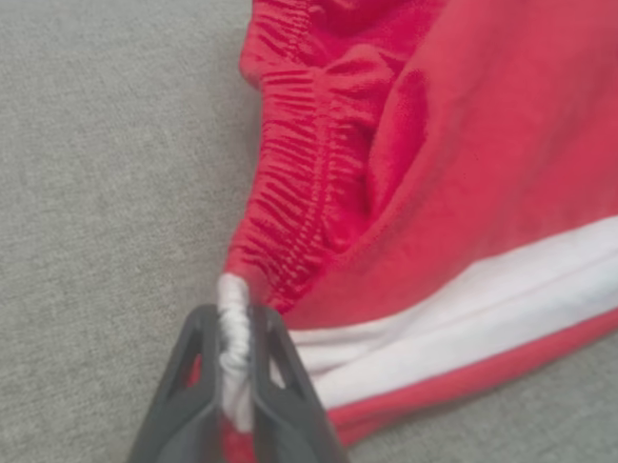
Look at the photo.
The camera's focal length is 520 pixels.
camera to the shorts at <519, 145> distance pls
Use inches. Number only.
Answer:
5.4
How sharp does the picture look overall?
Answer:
Slightly soft and hazy
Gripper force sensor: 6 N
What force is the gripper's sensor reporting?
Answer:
The gripper force sensor reads 6 N.
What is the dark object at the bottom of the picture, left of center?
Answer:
The gripper's two fingers
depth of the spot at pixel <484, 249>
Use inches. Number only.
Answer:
5.3
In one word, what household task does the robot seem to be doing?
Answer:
Folding
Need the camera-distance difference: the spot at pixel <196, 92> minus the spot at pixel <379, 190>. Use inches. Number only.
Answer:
2.5
